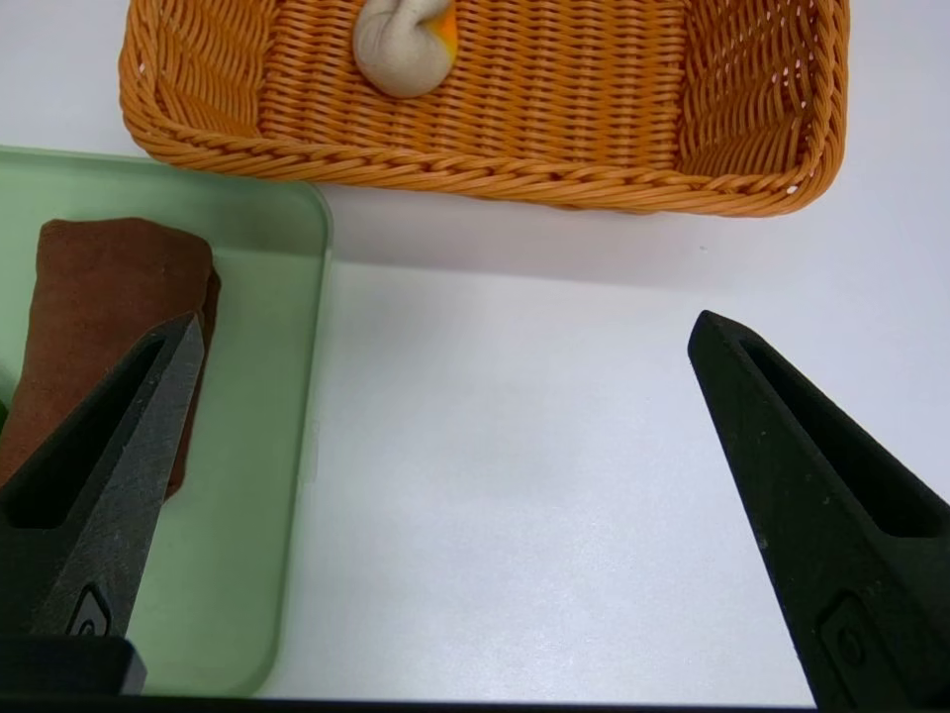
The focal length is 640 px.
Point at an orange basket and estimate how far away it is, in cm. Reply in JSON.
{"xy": [626, 105], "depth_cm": 33.9}
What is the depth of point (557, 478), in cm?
32.1
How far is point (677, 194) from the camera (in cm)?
25.2
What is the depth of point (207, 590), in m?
0.313
